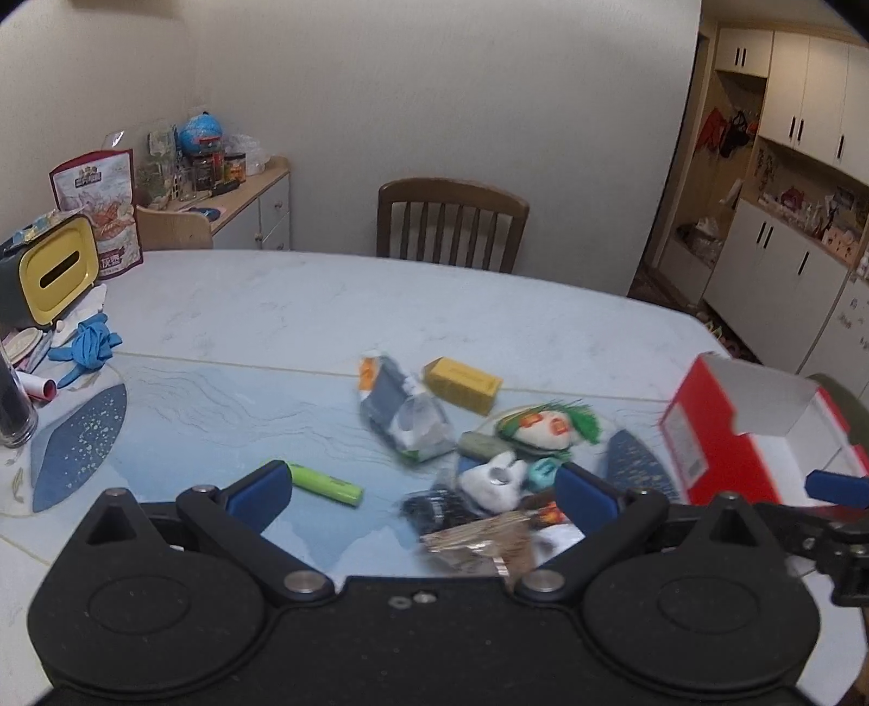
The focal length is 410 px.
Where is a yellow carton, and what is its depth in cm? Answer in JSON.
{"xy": [454, 380], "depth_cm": 41.1}
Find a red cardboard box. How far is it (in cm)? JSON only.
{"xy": [749, 403], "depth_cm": 40.8}
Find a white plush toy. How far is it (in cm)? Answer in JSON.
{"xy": [493, 484], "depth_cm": 32.1}
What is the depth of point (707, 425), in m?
0.339
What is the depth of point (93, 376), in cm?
37.6
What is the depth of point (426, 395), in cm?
32.8
